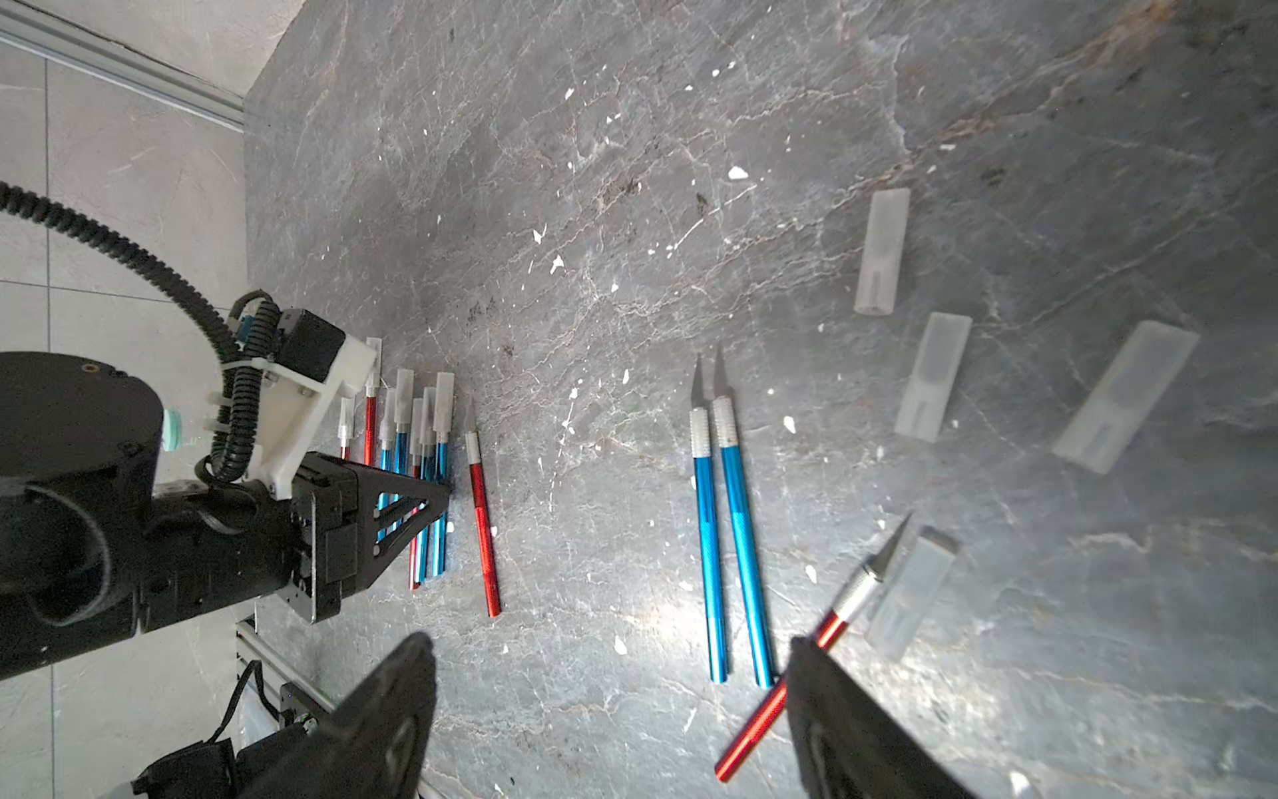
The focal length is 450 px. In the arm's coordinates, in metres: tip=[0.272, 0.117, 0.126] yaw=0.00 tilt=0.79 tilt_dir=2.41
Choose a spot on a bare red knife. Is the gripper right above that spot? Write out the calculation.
Bare red knife: at (763, 720)
Where the gripper would land: (785, 538)
Error right in the image ≈ -0.008 m
Error up in the image ≈ -0.071 m
Image right, in the arm's axes = (cos(yaw), sin(yaw)) = (cos(0.00), sin(0.00)) = (1.000, 0.000)
Image up, in the arm's axes = (-sin(yaw), cos(yaw)) = (0.000, 1.000)
Move = error right · image right + error up · image up = -0.008 · (1.000, 0.000) + (-0.071) · (0.000, 1.000) = (-0.008, -0.071) m
Target = tip + move = (0.272, 0.117) + (-0.008, -0.071) = (0.264, 0.046) m
Length of the move = √((-0.008)² + (-0.071)²) = 0.071 m
Lined up (within 0.02 m)? 0.071 ≥ 0.02, so no
